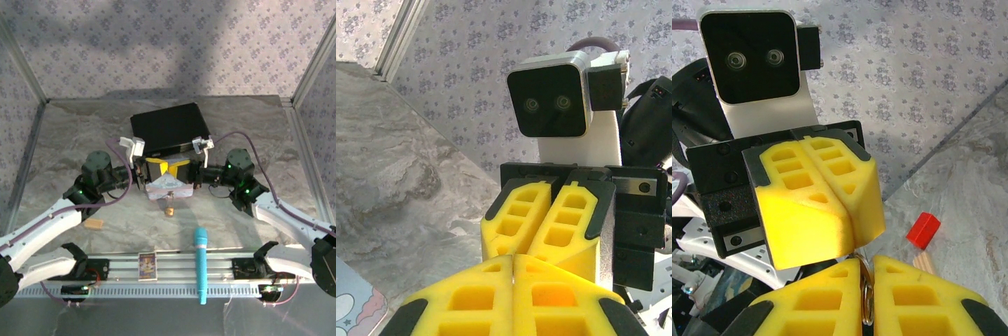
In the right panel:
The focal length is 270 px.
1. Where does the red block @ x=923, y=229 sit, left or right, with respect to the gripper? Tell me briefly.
Right, I think.
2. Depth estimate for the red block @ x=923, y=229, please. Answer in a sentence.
It's about 490 millimeters away.
